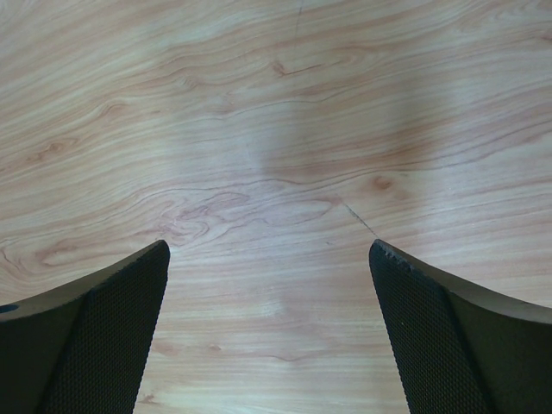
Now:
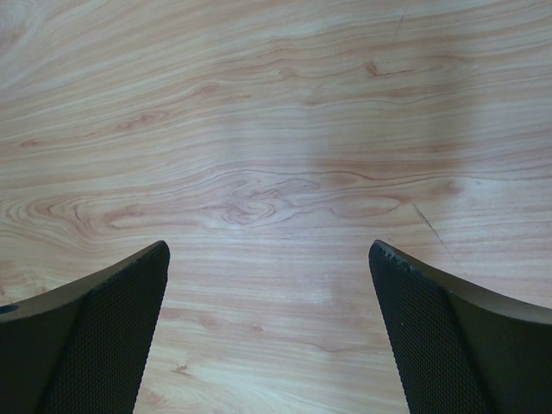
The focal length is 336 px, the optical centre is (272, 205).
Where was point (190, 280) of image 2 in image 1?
hidden
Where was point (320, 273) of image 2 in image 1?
[266, 286]
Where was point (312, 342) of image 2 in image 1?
[271, 354]
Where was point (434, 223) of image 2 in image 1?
[368, 221]
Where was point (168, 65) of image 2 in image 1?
[67, 87]
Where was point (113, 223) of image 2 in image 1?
[46, 261]
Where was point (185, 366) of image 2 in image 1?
[152, 395]
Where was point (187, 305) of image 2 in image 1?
hidden
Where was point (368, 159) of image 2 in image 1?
[292, 163]
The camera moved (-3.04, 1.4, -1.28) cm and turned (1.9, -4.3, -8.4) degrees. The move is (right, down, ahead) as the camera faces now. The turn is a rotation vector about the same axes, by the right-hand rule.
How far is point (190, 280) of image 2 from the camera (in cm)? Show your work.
In image 1: hidden, so can't triangulate
Depth ≈ 29.1 cm
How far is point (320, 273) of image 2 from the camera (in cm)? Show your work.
In image 1: (266, 286)
Lens distortion: small
Corrected for the turn = (266, 286) rotated by (-1.9, 4.3, 8.4) degrees = (279, 298)
Shift in x = 279 − 320 = -41 px
Pixels from centre = 279 − 272 = 7 px
Depth = (focal length × move right − pixels from centre × move ahead) ÷ shift = (336 × (-3.04) − 7 × (-1.28)) ÷ (-41) = (-1021.44 − (-8.96)) ÷ (-41) = -1012.48 ÷ (-41) = 24.7 cm
